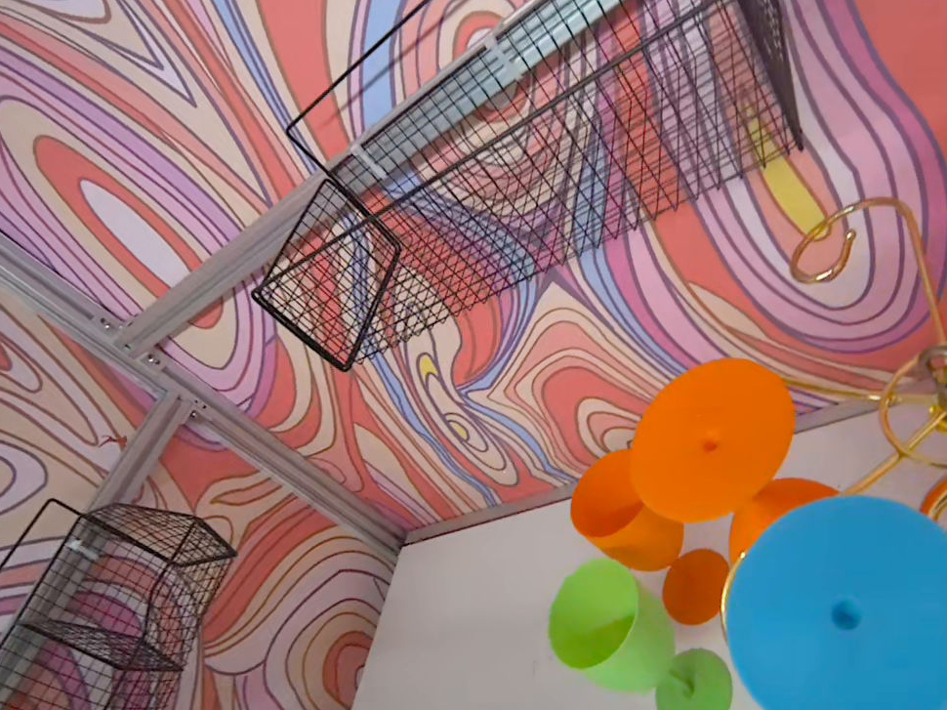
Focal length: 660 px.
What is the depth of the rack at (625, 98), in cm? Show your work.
True size ≈ 20.6 cm
Edges: (469, 51), (627, 232)
Size in the image = √((627 - 469)² + (232 - 51)²) = 240 px
Distance = focal length × true size / size in the image = 660 × 20.6 / 240 = 56.7 cm
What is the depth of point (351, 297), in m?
0.713
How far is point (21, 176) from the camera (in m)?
0.671
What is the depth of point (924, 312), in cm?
61.0
